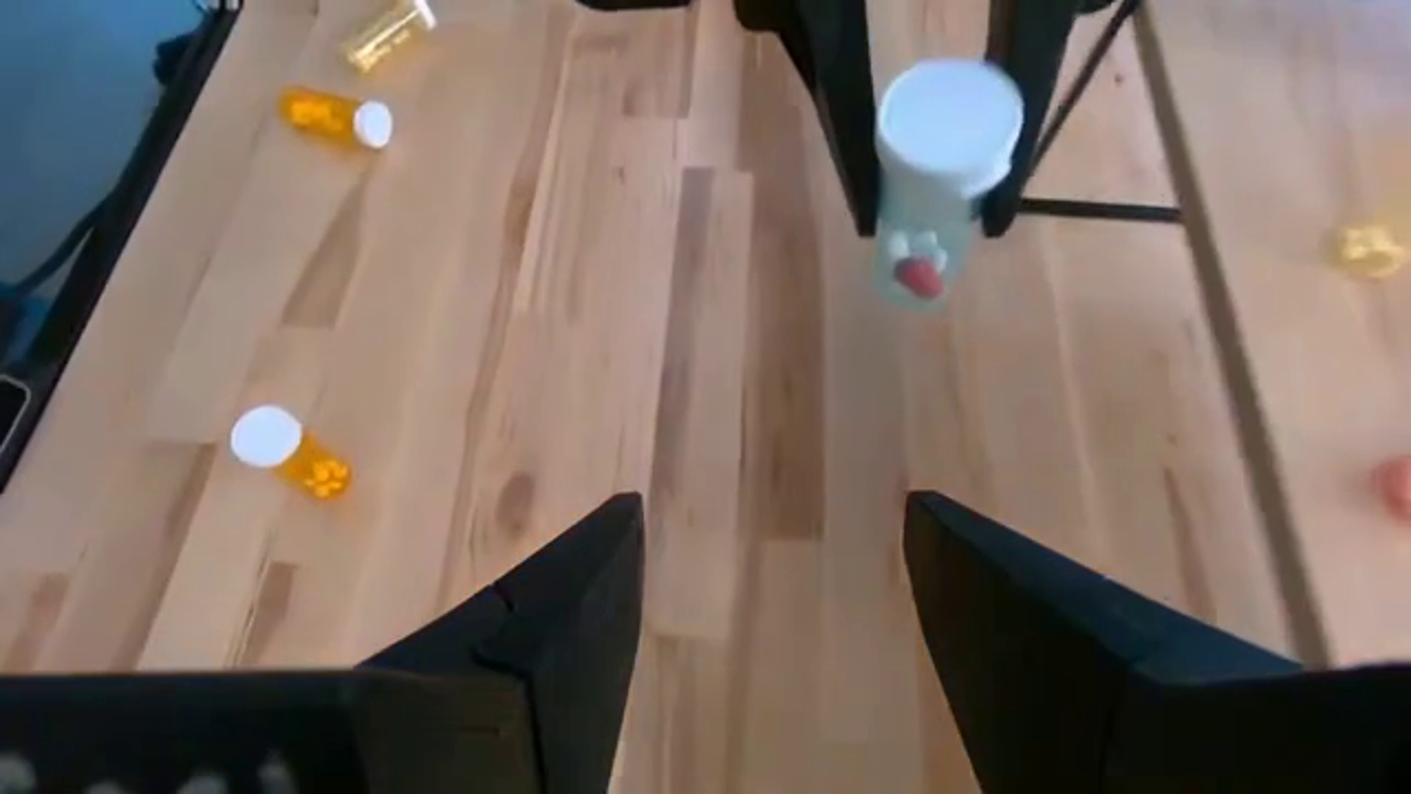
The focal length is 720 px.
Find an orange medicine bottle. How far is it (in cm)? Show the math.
Pixel: (345, 120)
Edge pixels: (281, 106), (391, 129)
Size in the image = √((391 - 281)² + (129 - 106)²) = 112 px
Actual size ≈ 7.0 cm
Depth = focal length · actual size / size in the image = 720 · 7.0 / 112 = 45.0 cm
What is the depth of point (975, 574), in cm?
8.3
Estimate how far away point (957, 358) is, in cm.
40.1
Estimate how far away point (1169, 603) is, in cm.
34.9
